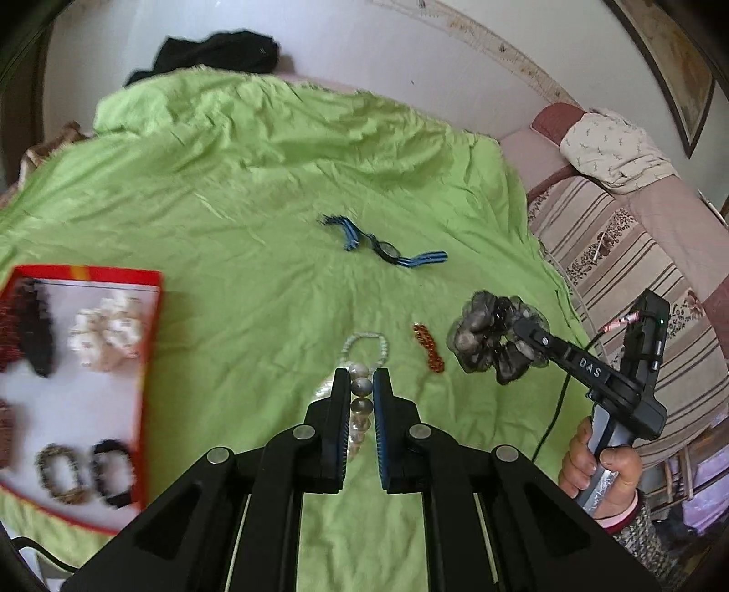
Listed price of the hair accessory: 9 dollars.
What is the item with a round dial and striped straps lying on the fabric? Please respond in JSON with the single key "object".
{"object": "wristwatch"}
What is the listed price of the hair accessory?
The listed price of the hair accessory is 9 dollars.
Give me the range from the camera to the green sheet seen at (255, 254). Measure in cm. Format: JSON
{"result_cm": 34.4}
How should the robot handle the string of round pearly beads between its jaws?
Grip gently and lift slowly.
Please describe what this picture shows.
A gripper's dark jaws reach over a bed covered with a green sheet on which various accessories are laid out, with a tray of further items at the left and a hand holding a black and grey device at the right.
